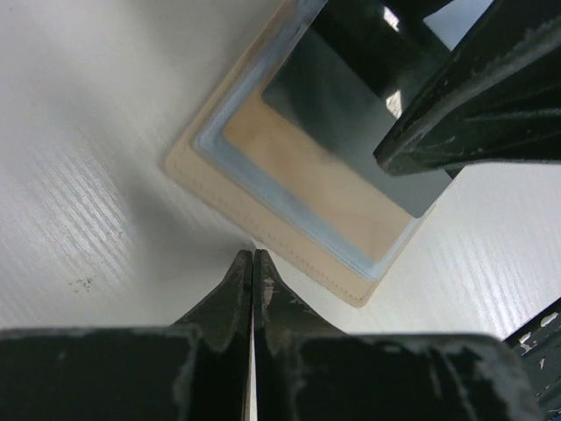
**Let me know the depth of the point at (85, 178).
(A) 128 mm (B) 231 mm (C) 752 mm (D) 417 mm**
(A)

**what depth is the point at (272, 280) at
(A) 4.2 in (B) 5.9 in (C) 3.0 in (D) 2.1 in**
(A)

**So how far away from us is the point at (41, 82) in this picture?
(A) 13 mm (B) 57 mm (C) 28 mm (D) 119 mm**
(D)

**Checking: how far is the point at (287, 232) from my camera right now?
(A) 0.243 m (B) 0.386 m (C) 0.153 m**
(C)

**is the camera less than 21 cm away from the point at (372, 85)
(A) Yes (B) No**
(A)

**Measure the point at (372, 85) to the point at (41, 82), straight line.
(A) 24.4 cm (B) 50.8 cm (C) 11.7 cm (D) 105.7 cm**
(C)

